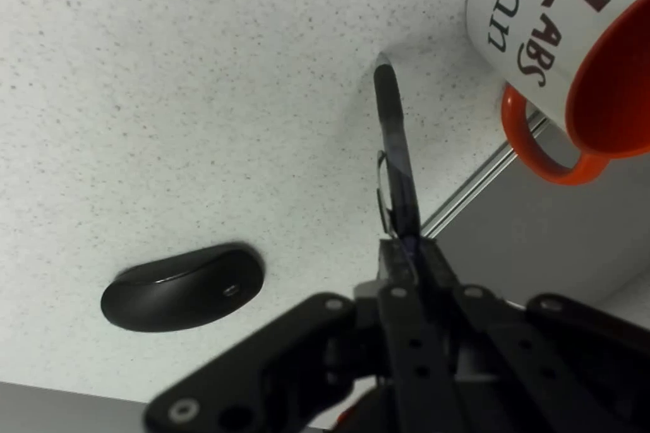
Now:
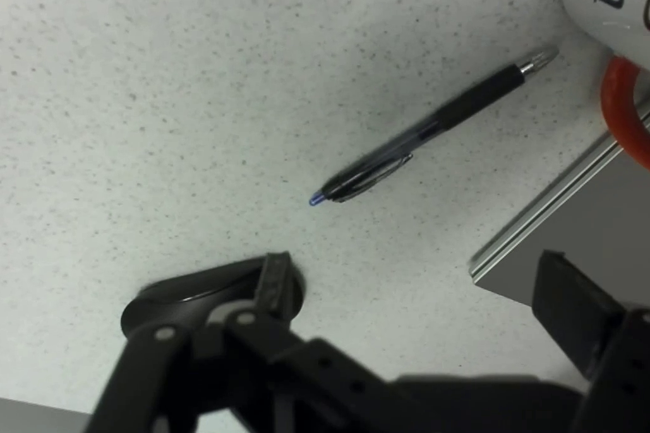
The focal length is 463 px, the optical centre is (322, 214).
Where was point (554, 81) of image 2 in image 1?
[466, 98]
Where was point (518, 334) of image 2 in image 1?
hidden
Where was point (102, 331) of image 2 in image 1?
[80, 312]
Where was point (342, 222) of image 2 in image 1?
[297, 212]
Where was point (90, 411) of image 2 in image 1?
[64, 388]
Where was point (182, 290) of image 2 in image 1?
[155, 273]
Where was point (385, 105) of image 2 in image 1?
[332, 116]
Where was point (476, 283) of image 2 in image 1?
hidden
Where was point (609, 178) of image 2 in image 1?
[511, 176]
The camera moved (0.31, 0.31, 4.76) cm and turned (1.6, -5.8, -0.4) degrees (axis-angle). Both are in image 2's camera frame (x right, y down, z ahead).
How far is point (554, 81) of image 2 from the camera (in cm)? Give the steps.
Same point in image 1: (466, 98)
Lens distortion: small
Corrected for the turn = (466, 98) rotated by (-1.6, 5.8, 0.4) degrees = (519, 109)
Disparity in x = 519 - 554 = -35 px
Pixels from centre = 519 - 322 = 197 px
Depth = (focal length × move right - pixels from centre × move ahead) / disparity = (463 × 0.31 - 197 × 4.76) / (-35) = (143.53 - 937.72) / (-35) = -794.19 / (-35) = 22.7 cm
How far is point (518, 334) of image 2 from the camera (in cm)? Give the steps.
Same point in image 1: hidden, so can't triangulate
Depth by eye ≈ 37.5 cm
